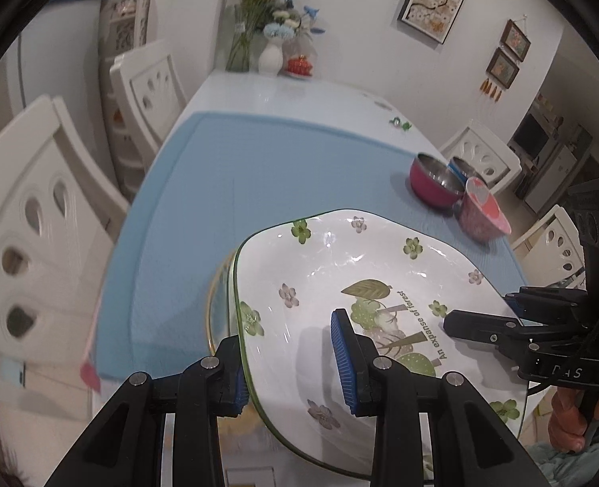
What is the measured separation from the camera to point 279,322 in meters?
0.122

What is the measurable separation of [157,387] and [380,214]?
1.124 ft

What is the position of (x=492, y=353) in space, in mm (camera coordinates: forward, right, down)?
(132, 151, 83)

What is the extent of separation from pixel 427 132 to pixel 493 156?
484 millimetres

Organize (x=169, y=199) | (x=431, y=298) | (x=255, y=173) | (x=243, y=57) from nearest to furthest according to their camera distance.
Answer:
(x=431, y=298) < (x=169, y=199) < (x=255, y=173) < (x=243, y=57)

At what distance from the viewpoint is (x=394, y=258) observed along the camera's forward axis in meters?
0.193

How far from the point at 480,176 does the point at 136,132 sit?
2.547ft

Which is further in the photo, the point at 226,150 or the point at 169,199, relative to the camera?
the point at 226,150

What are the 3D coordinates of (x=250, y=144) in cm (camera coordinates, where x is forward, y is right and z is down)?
(37.5, -8.0, -16.2)

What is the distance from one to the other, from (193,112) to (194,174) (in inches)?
8.82

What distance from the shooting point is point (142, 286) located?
0.638 feet

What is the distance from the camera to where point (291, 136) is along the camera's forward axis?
1.390ft

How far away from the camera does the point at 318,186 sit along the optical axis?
0.347m

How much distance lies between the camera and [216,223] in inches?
10.27

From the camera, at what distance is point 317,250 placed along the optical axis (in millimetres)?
168

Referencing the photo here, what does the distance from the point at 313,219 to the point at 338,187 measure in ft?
0.673

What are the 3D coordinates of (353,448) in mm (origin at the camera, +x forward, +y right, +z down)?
(73, 23, 83)

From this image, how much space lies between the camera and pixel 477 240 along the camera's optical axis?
381 millimetres

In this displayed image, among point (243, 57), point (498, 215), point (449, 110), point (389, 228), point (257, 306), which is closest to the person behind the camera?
point (257, 306)

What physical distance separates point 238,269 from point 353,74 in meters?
1.079

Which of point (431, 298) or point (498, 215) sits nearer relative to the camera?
point (431, 298)

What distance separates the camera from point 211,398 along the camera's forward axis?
0.063 meters

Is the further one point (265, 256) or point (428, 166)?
point (428, 166)
